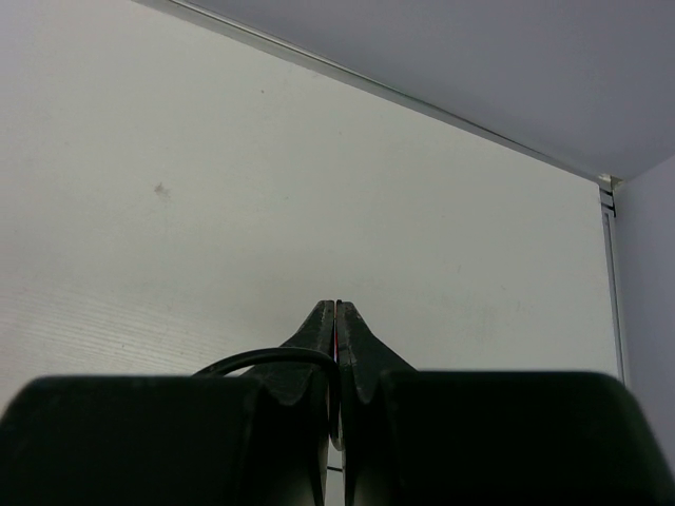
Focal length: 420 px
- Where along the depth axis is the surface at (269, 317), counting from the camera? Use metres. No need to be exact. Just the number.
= 0.44
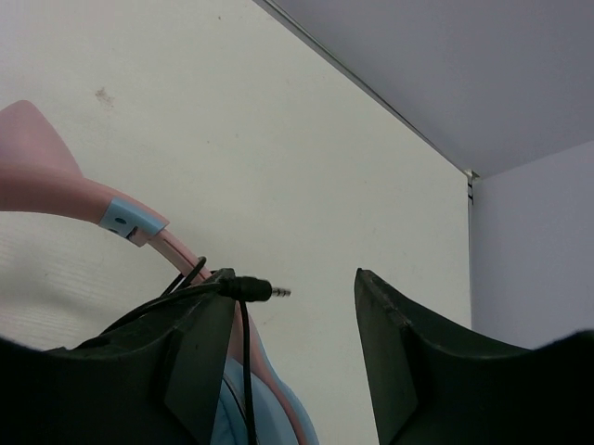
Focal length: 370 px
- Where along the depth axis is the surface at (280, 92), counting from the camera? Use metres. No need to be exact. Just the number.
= 0.49
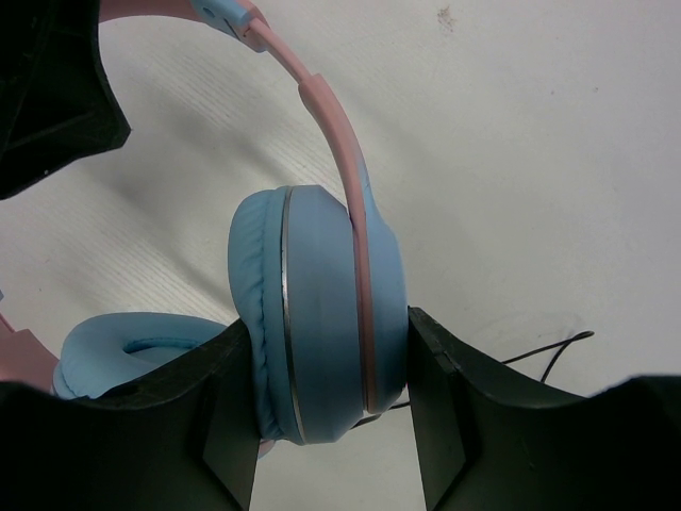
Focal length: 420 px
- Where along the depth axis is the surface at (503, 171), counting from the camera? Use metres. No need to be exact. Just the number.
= 0.34
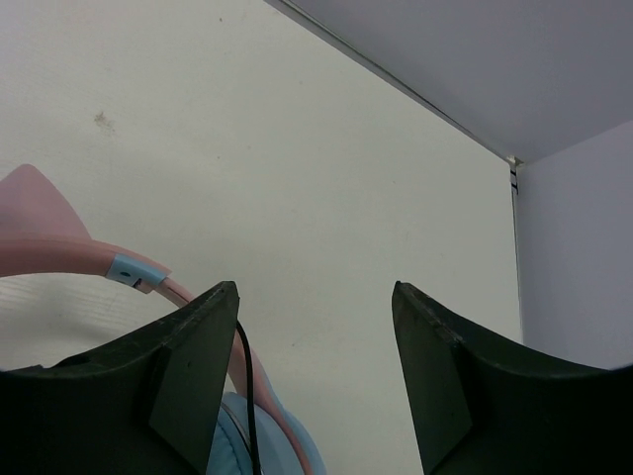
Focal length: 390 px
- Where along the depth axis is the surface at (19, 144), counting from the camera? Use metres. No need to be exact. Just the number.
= 0.31
